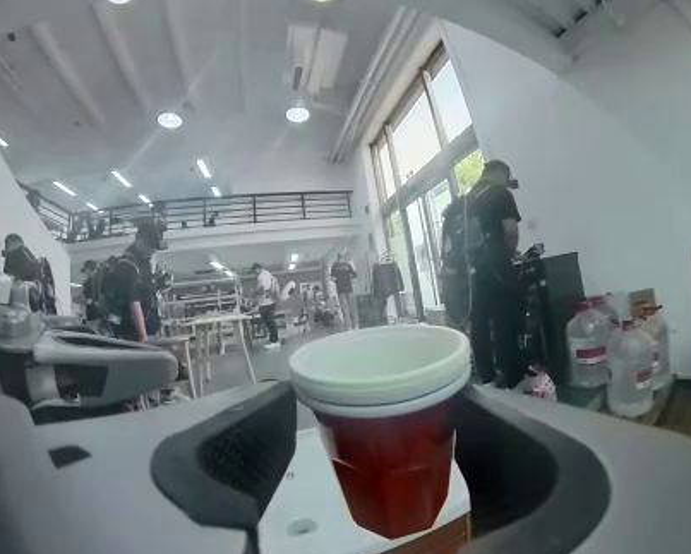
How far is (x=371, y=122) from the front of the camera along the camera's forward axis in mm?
4987

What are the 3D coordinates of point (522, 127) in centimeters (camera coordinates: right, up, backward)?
(164.4, 140.7, -187.0)

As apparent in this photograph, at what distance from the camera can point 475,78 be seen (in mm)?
2211

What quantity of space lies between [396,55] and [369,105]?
1.320 meters

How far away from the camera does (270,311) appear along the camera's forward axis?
4.569 metres

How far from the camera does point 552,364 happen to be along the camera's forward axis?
1.300m

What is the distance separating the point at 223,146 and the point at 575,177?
6.957 metres

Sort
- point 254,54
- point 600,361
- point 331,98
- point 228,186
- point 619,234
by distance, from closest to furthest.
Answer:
point 600,361
point 619,234
point 254,54
point 331,98
point 228,186

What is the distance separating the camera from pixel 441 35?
2510 millimetres

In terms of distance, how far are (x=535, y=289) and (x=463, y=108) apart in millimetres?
2932

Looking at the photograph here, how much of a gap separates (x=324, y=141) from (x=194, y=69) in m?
3.617

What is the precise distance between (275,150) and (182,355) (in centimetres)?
614.5

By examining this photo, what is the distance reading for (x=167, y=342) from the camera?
4.996 ft

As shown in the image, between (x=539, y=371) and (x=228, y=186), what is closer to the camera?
(x=539, y=371)

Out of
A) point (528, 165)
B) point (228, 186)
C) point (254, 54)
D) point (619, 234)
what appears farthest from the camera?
point (228, 186)

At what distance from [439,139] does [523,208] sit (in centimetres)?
191.3

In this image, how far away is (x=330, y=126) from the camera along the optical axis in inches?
232.31

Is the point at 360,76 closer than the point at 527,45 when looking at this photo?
No

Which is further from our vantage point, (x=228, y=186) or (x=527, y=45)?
(x=228, y=186)

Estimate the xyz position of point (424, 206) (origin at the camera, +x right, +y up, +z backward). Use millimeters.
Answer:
(1333, 1199, -4159)

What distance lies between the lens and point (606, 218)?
1.336 m

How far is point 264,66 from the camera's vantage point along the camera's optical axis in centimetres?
408.1

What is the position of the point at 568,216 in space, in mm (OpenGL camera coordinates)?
(1838, 478, -1648)
